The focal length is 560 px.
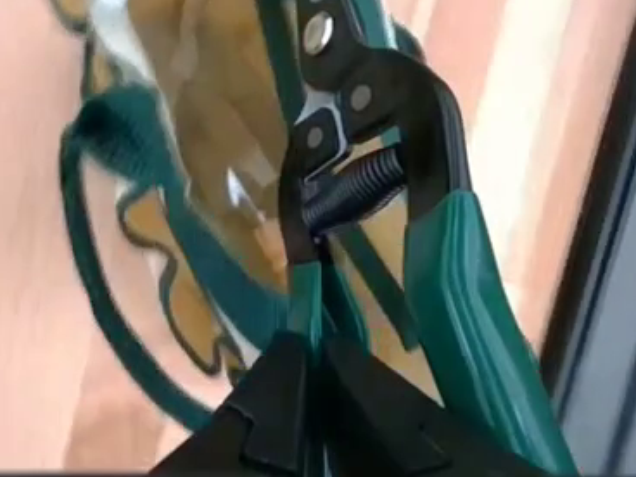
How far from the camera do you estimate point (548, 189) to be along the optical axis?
0.379 meters

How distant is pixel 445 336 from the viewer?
0.272 ft

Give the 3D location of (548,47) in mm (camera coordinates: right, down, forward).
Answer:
(141, -118, 367)

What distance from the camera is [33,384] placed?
0.263 m

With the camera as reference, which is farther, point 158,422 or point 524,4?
point 524,4

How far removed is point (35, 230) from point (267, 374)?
8.55 inches

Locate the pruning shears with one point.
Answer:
(387, 215)

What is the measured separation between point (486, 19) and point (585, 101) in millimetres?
91

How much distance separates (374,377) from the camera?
84 mm

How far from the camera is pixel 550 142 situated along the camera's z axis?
37.6 centimetres

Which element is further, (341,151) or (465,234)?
(341,151)

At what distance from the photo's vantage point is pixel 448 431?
2.70 inches

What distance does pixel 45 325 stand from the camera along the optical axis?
0.863 feet

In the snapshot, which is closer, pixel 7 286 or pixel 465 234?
pixel 465 234

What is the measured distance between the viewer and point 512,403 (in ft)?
0.253

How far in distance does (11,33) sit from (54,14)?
21 millimetres

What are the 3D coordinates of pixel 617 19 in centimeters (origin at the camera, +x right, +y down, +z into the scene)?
(19.2, -14.0, 38.7)

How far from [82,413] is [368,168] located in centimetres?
23.1
